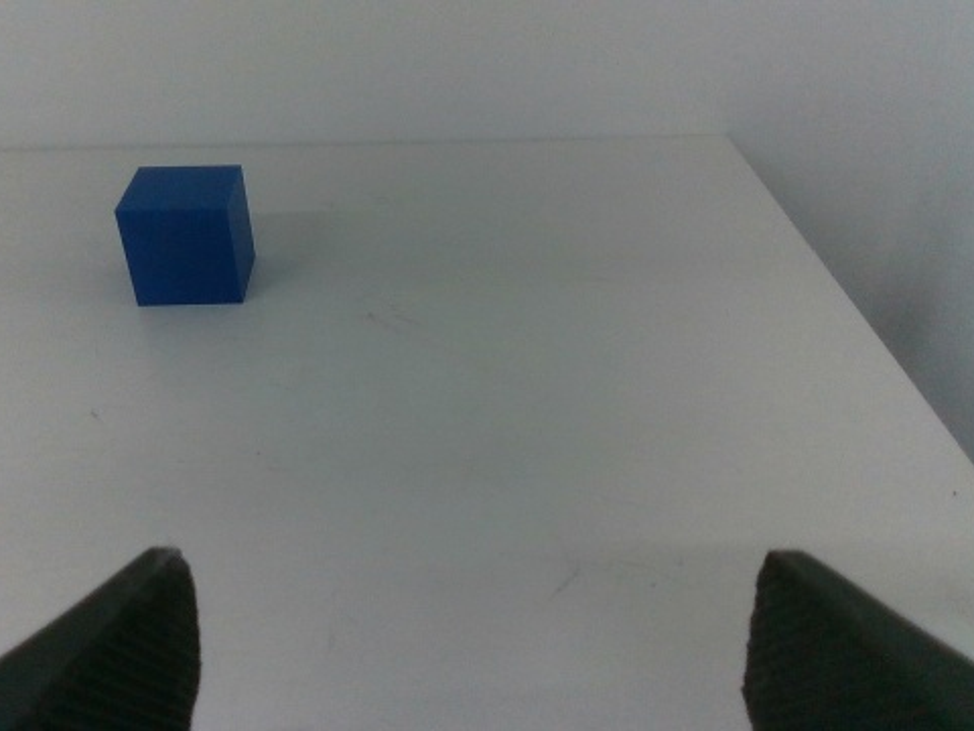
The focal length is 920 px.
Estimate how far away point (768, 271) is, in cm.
48.0
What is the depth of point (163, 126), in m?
0.62
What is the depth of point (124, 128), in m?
0.62
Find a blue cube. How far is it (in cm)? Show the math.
Position in the image: (187, 236)
Edges: (183, 168), (187, 304)
Span in the image = sqrt((187 - 183)^2 + (304 - 168)^2) = 136 px
Physical span ≈ 6.7 cm
Distance from the camera = focal length * physical span / span in the image = 920 * 6.7 / 136 = 45.3 cm
